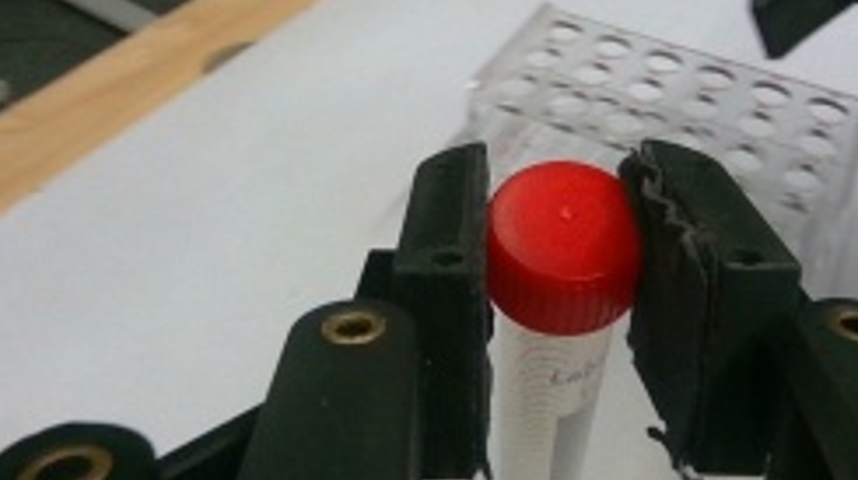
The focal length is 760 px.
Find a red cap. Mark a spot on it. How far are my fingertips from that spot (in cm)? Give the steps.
Where the fingertips would meet: pixel (555, 233), depth ≈ 11.4 cm
Red cap: pixel (565, 236), depth ≈ 9.0 cm
Ahead = object depth - fingertip depth = 9.0 - 11.4 = -2.4 cm
Right of the fingertips ≈ -0.1 cm
Down from the fingertips ≈ -0.1 cm
Total distance = √(ahead² + right² + down²) = √((-2.4)² + (-0.1)² + (-0.1)²) = 2.4 cm
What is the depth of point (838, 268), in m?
0.346
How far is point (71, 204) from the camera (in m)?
0.362
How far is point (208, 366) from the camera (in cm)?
30.1
